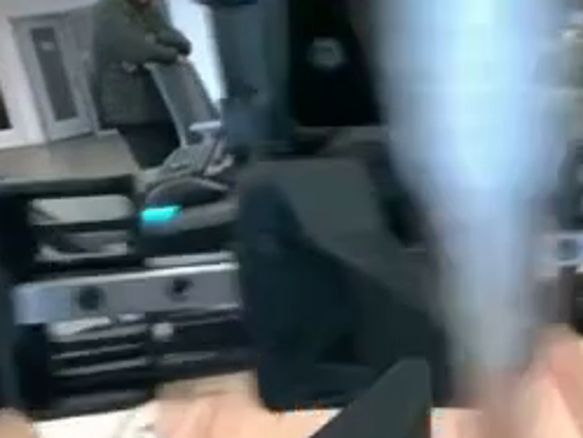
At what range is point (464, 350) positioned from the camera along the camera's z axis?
0.404 ft

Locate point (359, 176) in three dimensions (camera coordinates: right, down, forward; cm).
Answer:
(1.6, -1.0, 18.0)

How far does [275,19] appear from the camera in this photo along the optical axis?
8.30 inches

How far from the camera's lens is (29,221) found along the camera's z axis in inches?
7.77

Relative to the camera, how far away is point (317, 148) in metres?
0.222

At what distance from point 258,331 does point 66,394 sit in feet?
0.175

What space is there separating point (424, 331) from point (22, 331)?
103 mm

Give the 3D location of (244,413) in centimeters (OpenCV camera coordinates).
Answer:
(-3.6, 16.0, 63.7)

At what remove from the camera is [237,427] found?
0.612 m

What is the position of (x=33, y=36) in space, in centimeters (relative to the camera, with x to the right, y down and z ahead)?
(-154.9, -112.5, 519.0)

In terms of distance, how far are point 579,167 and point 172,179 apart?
1.037 metres

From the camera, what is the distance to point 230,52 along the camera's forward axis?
0.264m

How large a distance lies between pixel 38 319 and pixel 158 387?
34mm

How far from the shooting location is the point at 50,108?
17.424 ft

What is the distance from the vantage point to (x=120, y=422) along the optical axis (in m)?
0.667

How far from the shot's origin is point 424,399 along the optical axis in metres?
0.091

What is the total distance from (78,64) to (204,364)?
530.2cm

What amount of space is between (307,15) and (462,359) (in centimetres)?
11.8
